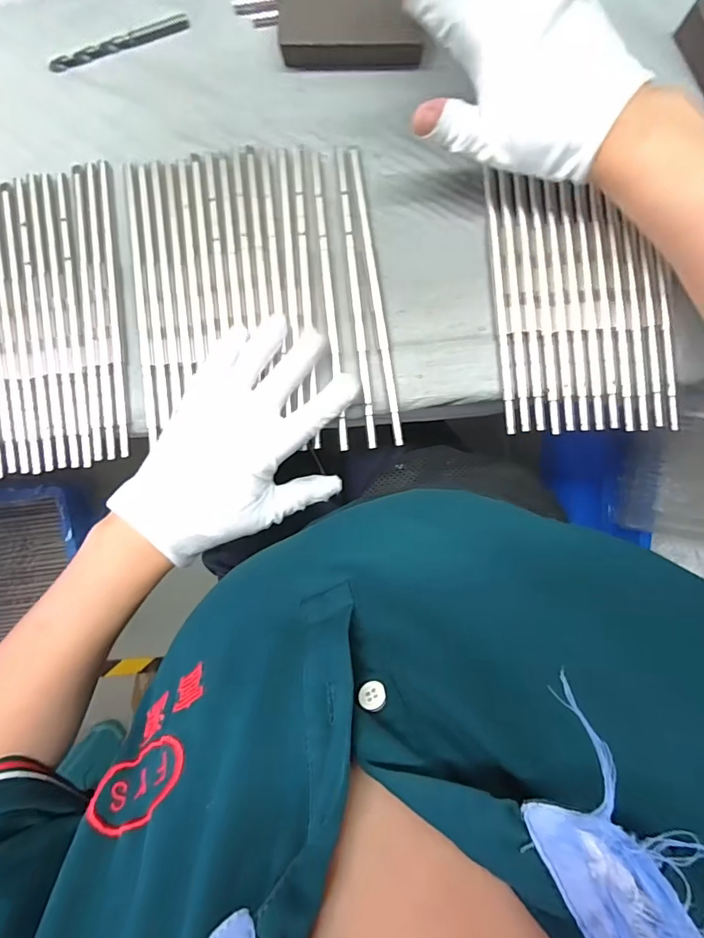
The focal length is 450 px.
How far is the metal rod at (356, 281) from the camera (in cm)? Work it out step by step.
Edge pixels: (346, 149), (376, 438)
Real size ≈ 20.6 cm
Size in pixels = sqrt((376 - 346)^2 + (438 - 149)^2) = 291 px
Depth = focal length * real size / size in pixels = 450 * 20.6 / 291 = 31.9 cm
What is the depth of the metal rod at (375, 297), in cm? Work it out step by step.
Edge pixels: (354, 150), (399, 445)
Real size ≈ 21.1 cm
Size in pixels = sqrt((399 - 354)^2 + (445 - 150)^2) = 298 px
Depth = focal length * real size / size in pixels = 450 * 21.1 / 298 = 31.9 cm
